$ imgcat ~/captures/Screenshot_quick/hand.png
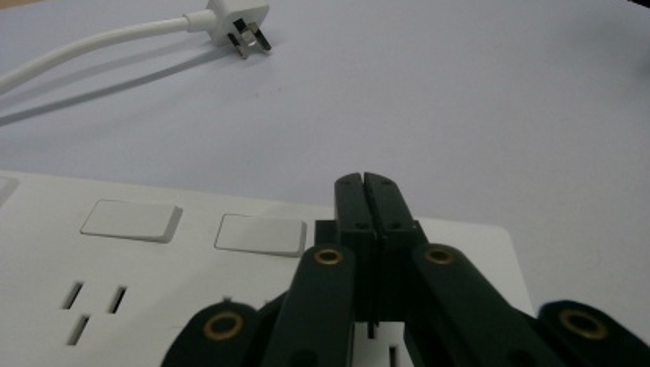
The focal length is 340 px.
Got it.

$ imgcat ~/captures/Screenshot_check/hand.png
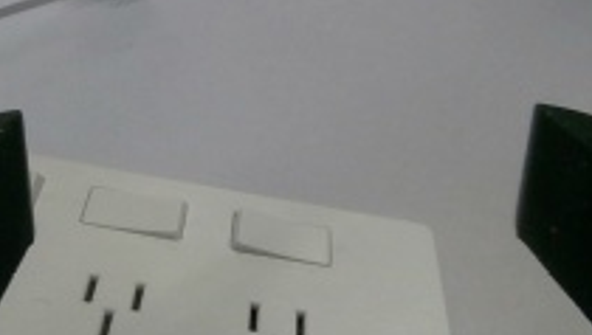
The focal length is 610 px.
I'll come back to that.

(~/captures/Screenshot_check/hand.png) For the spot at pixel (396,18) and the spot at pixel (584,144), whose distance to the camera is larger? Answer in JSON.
{"answer": "spot at pixel (396,18)"}
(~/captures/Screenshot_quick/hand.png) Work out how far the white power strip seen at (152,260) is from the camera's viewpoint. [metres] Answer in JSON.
{"answer_m": 0.107}
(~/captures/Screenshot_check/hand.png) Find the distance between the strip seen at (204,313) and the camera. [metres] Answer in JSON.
{"answer_m": 0.164}
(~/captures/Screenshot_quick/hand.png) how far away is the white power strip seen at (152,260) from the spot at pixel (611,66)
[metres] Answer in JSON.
{"answer_m": 0.349}
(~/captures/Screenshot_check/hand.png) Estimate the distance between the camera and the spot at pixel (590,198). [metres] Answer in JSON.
{"answer_m": 0.092}
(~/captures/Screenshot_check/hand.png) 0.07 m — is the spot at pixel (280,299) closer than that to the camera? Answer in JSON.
{"answer": false}
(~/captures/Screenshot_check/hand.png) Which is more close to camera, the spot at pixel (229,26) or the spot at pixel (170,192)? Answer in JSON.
{"answer": "spot at pixel (170,192)"}
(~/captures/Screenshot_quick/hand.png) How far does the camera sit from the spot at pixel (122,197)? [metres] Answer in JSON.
{"answer_m": 0.120}
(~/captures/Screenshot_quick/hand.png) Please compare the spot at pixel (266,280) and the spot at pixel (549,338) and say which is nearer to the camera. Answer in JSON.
{"answer": "spot at pixel (549,338)"}
